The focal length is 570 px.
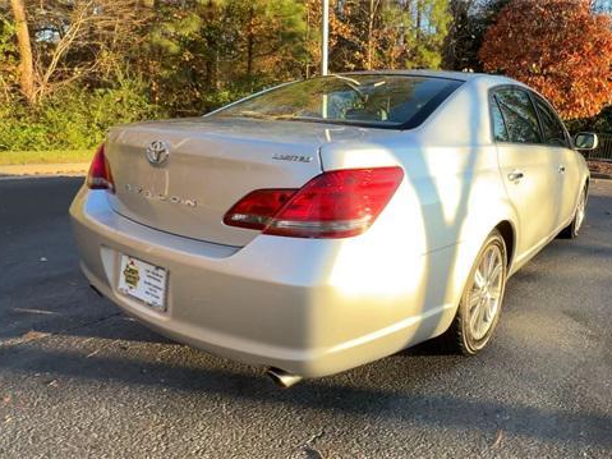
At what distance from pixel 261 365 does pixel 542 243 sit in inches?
108

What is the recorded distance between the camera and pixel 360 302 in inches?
82.9

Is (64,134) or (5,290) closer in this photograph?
(5,290)

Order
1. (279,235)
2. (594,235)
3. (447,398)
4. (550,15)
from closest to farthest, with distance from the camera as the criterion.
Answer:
(279,235) < (447,398) < (594,235) < (550,15)

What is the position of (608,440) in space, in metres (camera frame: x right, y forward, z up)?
(1.27, 2.32, -0.88)

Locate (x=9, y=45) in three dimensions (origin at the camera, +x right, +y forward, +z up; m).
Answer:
(-7.38, 14.55, 4.59)

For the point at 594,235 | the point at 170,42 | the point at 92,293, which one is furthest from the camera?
the point at 170,42

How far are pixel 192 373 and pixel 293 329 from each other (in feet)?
3.22

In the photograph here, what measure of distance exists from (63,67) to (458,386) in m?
16.1

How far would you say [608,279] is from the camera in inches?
178

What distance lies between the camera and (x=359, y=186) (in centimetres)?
212

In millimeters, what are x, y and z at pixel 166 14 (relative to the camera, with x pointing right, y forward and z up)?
(-4079, 16906, 6304)

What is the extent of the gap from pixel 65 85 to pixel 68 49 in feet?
3.44

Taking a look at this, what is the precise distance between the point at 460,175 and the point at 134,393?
181 centimetres

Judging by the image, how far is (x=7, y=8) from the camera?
1434cm

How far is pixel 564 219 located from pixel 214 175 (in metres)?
3.56

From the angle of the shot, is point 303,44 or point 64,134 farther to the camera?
point 303,44

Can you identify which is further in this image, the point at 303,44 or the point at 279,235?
the point at 303,44

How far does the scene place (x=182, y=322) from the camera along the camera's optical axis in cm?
231

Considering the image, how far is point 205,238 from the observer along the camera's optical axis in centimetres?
229

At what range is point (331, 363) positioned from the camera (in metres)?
2.15

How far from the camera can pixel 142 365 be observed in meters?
2.90

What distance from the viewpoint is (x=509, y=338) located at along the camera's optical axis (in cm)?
333
